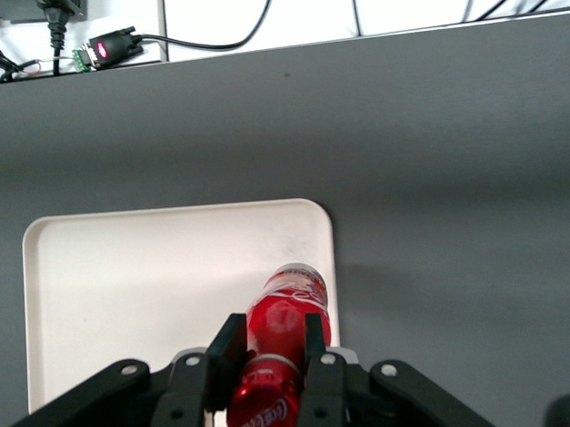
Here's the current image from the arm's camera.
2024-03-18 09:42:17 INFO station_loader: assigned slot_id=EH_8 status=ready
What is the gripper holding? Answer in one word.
Bottle
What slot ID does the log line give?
The slot ID in the log line is EH_8.
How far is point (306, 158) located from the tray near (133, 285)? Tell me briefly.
About 26.0 cm, straight-line.
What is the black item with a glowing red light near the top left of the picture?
A cable connector
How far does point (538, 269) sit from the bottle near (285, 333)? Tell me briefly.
Roughly 34.7 cm in a straight line.
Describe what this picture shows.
A black gripper holds a red Coca-Cola bottle over a cream tray on a grey surface, with some cables along the top edge.
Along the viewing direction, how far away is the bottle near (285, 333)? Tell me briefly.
Roughly 16.3 cm.
